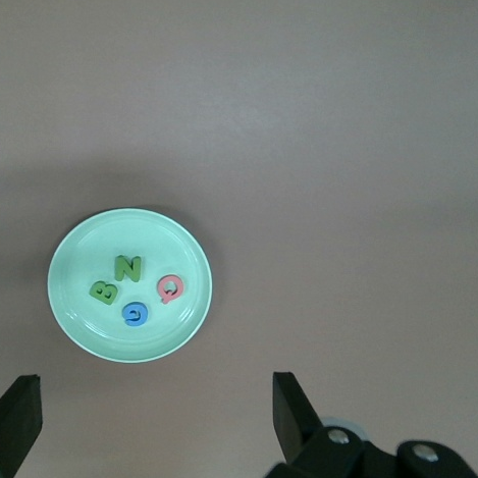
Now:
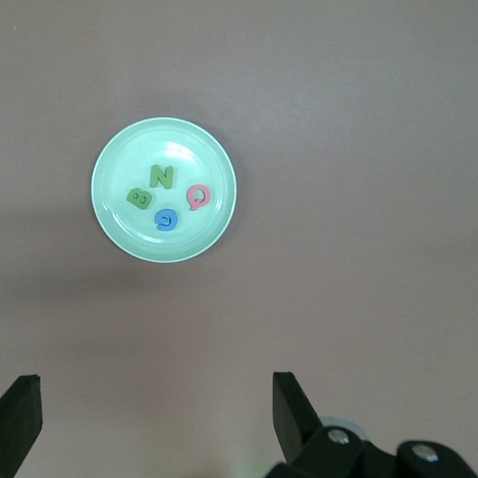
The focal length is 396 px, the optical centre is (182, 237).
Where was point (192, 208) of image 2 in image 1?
[163, 301]
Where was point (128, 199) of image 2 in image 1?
[91, 293]
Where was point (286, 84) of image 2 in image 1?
[261, 161]
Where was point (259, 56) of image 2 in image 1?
[229, 132]
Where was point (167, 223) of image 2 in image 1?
[136, 318]
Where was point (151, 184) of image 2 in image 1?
[116, 277]
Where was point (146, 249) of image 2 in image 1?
[115, 348]
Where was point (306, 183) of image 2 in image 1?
[287, 265]
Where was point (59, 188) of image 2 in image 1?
[12, 285]
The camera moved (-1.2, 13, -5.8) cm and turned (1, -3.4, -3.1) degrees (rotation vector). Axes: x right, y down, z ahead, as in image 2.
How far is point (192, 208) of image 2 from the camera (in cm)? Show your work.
Match in image 1: (163, 301)
Lens distortion: small
Without the rotation = (163, 301) rotated by (-1, 3.4, 3.1) degrees = (183, 308)
Shift in y = 308 - 208 = 100 px
Pixels from centre = 308 - 237 = 71 px
Depth = (focal length × move down - pixels from centre × move ahead) / shift = (396 × 13 - 71 × (-5.8)) / 100 = (5148 - (-411.8)) / 100 = 5559.8 / 100 = 55.6 cm
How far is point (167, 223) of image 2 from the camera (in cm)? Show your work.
Match in image 1: (136, 318)
Lens distortion: small
Without the rotation = (136, 318) rotated by (-1, 3.4, 3.1) degrees = (155, 323)
Shift in y = 323 - 223 = 100 px
Pixels from centre = 323 - 237 = 86 px
Depth = (focal length × move down - pixels from centre × move ahead) / shift = (396 × 13 - 86 × (-5.8)) / 100 = (5148 - (-498.8)) / 100 = 5646.8 / 100 = 56.5 cm
